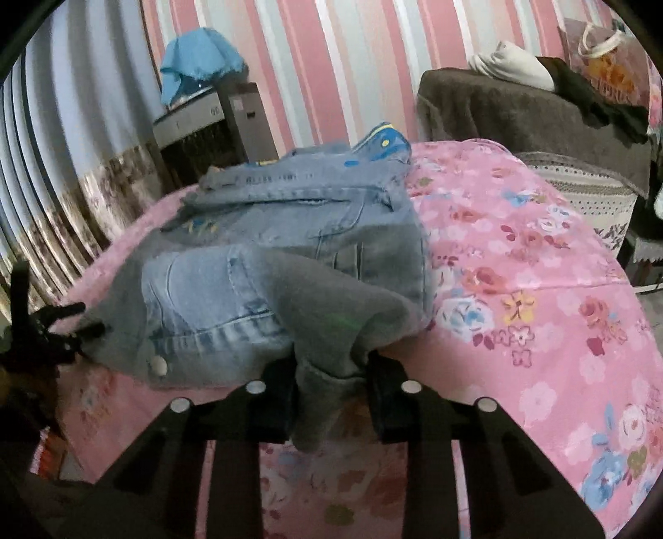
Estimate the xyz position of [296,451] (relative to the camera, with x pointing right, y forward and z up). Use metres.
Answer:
(-0.019, 0.113, -0.097)

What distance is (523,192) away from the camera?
9.85 inches

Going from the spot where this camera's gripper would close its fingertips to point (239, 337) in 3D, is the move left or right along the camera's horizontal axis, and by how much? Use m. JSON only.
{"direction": "left", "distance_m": 0.051}

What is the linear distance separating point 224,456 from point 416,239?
7.79 inches

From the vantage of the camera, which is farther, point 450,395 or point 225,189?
point 225,189

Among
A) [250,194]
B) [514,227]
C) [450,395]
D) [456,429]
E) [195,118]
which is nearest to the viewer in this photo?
[456,429]

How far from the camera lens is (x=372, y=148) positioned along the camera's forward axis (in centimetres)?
36.1

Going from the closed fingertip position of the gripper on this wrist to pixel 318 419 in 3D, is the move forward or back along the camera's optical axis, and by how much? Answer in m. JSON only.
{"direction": "back", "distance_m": 0.034}

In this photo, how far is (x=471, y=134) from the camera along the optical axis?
0.46 metres

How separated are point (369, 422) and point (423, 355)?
5.1 centimetres

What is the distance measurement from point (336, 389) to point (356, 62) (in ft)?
3.43

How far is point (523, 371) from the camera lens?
10.9cm

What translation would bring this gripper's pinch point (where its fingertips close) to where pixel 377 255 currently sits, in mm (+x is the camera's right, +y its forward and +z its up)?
(35, 72, 50)

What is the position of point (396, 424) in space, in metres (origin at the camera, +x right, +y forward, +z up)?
(0.019, 0.065, -0.045)

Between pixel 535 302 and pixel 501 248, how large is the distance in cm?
6.3

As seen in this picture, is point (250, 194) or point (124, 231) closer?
point (250, 194)

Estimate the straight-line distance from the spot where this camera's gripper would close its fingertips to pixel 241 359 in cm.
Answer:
5.3

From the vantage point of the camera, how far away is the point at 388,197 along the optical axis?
260 millimetres

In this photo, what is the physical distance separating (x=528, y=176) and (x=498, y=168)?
0.06m

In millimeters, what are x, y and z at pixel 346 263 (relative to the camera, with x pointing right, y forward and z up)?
(11, 204, 7)

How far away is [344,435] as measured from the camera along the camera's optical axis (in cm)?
11.6

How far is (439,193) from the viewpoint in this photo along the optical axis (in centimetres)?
28.3

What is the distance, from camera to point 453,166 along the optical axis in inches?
13.76

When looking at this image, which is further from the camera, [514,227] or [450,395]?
[514,227]

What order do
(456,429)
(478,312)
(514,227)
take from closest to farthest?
(456,429)
(478,312)
(514,227)

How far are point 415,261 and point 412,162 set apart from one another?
0.28 metres

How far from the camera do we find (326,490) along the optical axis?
9.4 cm
